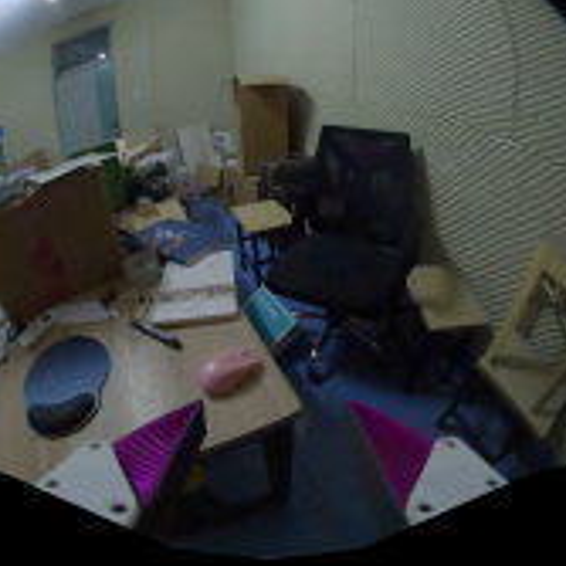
Which has the larger distance to the camera, the cardboard box @ (42, 242) or the dark oval mouse mat @ (66, 381)? Reply in plain English.
=> As for the cardboard box @ (42, 242) and the dark oval mouse mat @ (66, 381), the farther away is the cardboard box.
need distance the black office chair @ (354, 218) to point (174, 394)
Reply in plain English.
=> Measured in 3D, the distance from the black office chair @ (354, 218) to point (174, 394) is 121.8 centimetres.
Q: distance between the cardboard box @ (42, 242) and point (110, 83)? Reply in plain English.
=> In the real scene, the cardboard box @ (42, 242) and point (110, 83) are separated by 355.7 centimetres, point to point.
Report the depth value at the black office chair @ (354, 218). Reply in plain English.
=> The distance from the camera to the black office chair @ (354, 218) comes out to 140.8 centimetres.
